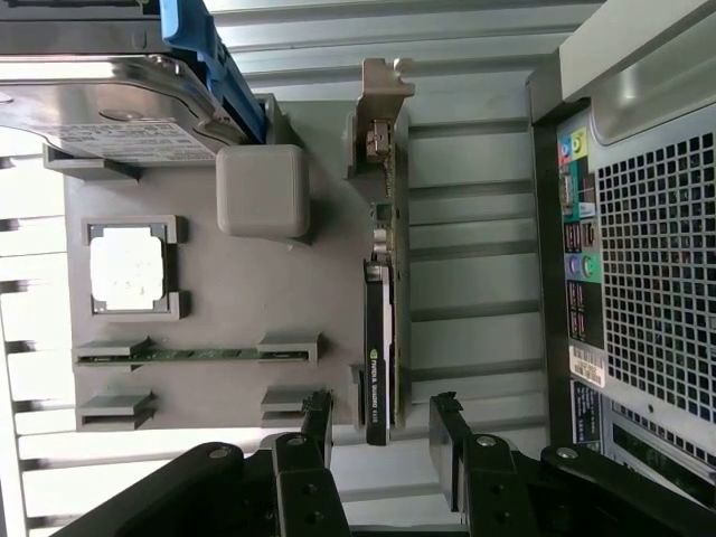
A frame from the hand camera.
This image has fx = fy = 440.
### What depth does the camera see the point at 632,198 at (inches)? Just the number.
8.1

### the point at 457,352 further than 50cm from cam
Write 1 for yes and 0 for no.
0

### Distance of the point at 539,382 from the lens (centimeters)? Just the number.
29.4

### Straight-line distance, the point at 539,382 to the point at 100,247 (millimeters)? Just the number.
293

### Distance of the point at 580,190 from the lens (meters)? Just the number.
0.248

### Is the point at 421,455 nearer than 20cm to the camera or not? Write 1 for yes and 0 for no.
0

